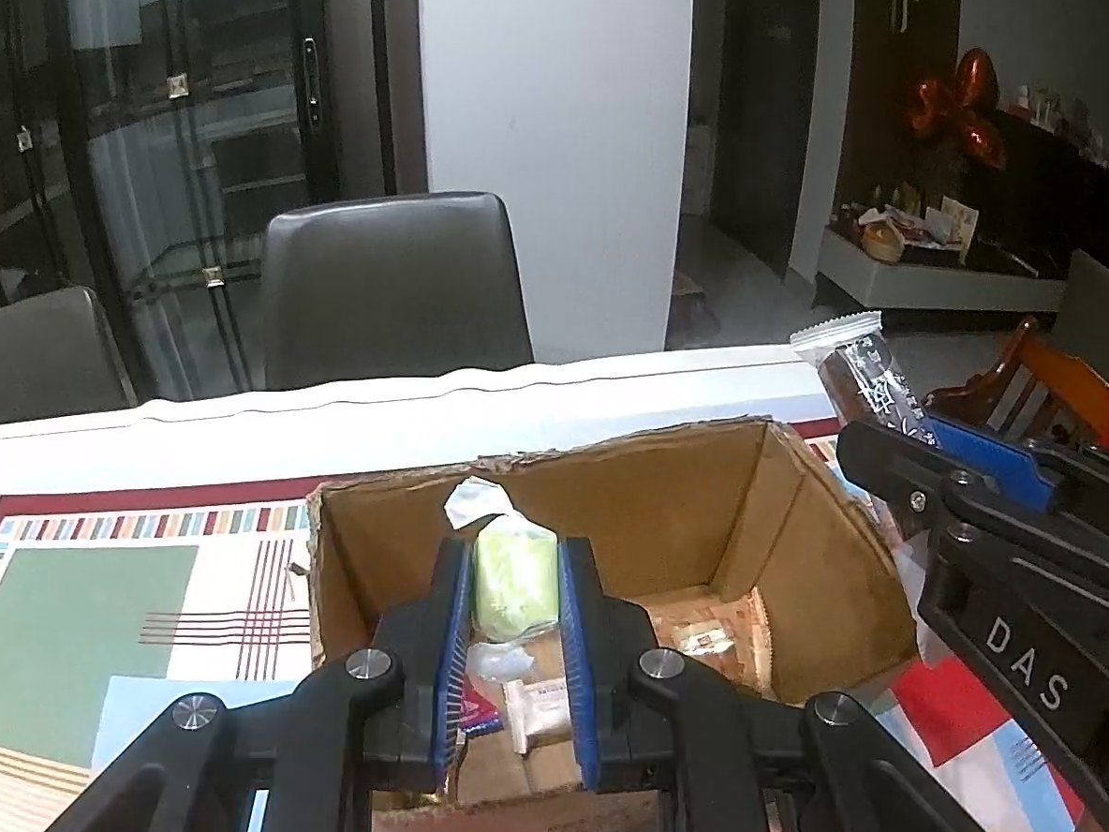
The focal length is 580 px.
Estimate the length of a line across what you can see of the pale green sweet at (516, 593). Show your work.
Actual size ≈ 2.7 cm
Edges: (516, 513), (516, 639)
Apparent size = 639 - 513 = 126 px
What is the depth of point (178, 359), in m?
1.45
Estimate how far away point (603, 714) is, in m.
0.07
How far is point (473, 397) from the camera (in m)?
0.56
